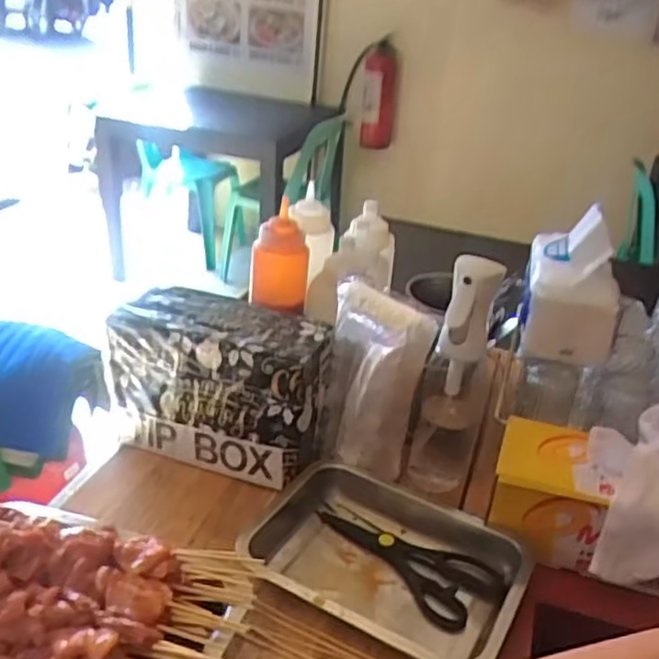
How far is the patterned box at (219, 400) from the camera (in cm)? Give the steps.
Opposite edges: (107, 384), (327, 384)
True size ≈ 25.2 cm
Apparent size = 327 − 107 = 220 px
Focal length ≈ 710 px
Depth = focal length × true size / apparent size = 710 × 25.2 / 220 = 81.3 cm
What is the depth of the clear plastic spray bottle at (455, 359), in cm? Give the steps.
Opposite edges: (488, 258), (428, 494)
True size ≈ 27.5 cm
Apparent size = √((488 − 428)² + (494 − 258)²) = 244 px
Depth = focal length × true size / apparent size = 710 × 27.5 / 244 = 80.0 cm
